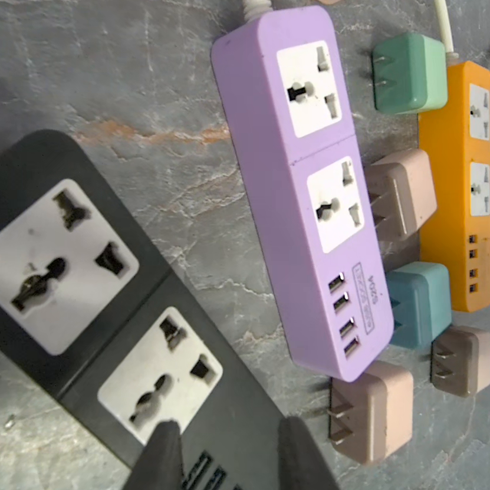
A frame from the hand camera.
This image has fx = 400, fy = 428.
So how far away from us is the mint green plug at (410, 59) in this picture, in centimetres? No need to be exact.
23 centimetres

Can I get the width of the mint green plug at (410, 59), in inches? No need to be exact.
2 inches

